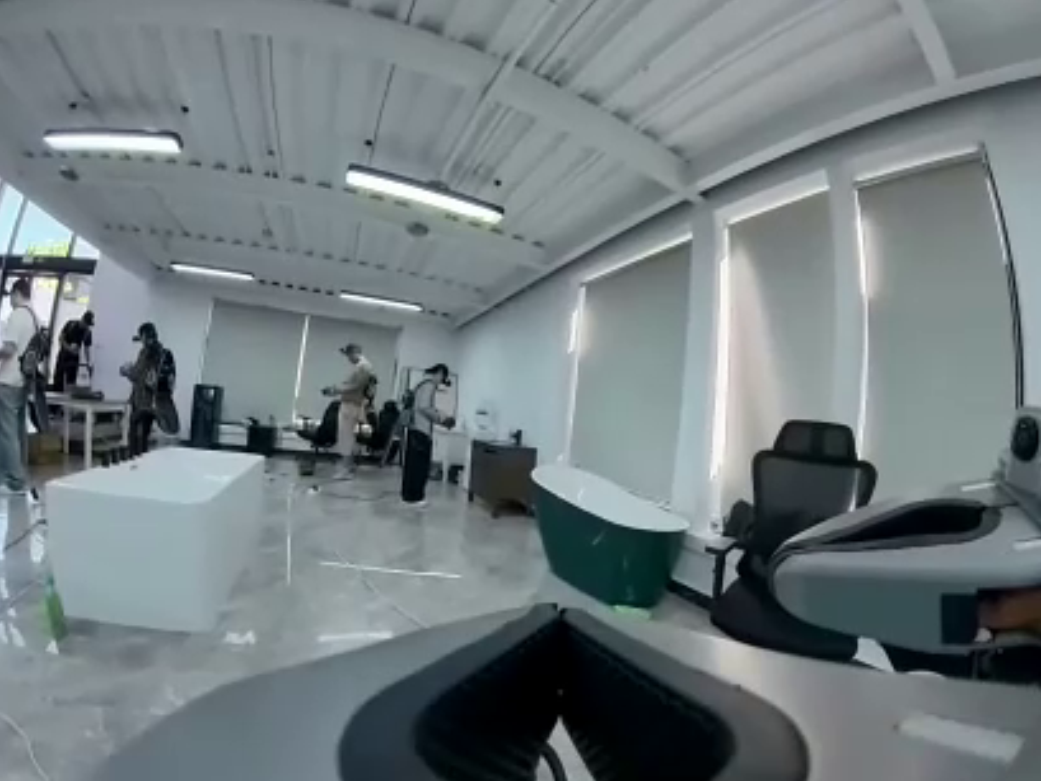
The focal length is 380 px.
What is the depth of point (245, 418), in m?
4.59
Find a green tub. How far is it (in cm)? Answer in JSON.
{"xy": [609, 545], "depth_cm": 211.8}
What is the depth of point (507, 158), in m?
2.50
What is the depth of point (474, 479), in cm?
449.4
